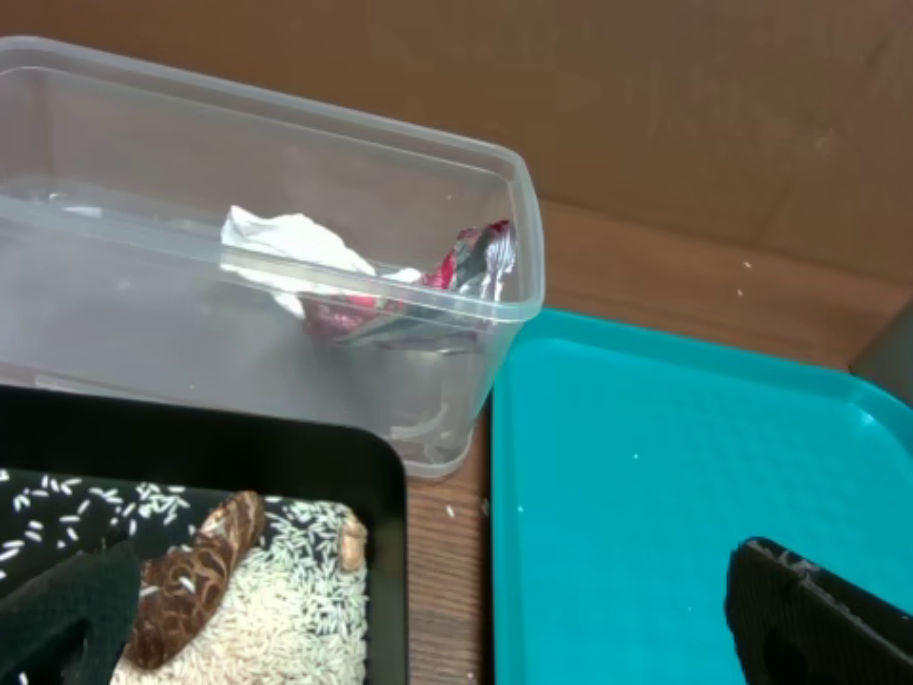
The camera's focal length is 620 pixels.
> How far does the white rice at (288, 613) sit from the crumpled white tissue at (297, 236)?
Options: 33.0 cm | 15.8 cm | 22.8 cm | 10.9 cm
22.8 cm
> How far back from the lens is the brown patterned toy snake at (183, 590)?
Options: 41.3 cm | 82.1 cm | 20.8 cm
20.8 cm
